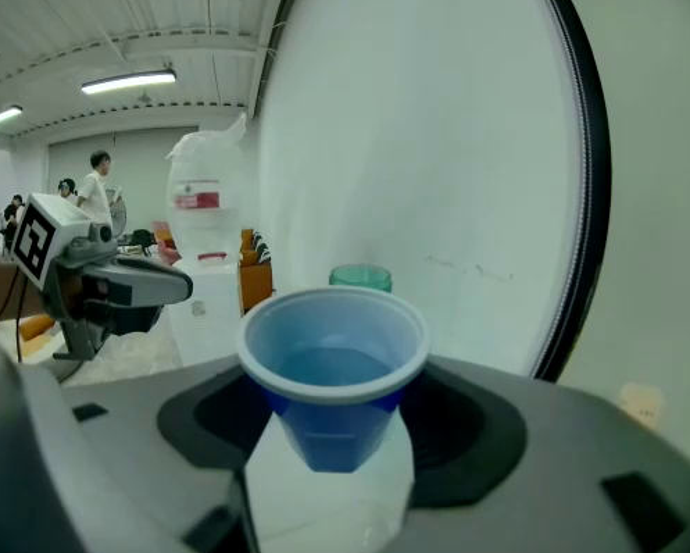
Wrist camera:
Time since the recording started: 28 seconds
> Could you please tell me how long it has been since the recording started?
28 seconds.
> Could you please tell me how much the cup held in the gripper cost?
The photo can't tell me that.
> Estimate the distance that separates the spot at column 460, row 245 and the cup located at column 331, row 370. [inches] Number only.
7.8
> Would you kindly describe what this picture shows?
A gripper holds a blue plastic cup near a white wall, with another gripper bearing a black-and-white marker, a white stand and a few people in the room behind.
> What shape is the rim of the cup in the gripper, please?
It is round.
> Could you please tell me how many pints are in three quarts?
There are six pints in three quarts.
